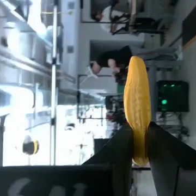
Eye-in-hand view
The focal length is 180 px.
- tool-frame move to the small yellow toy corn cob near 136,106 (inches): left: 0.1, then up: 0.7, then back: 0.1
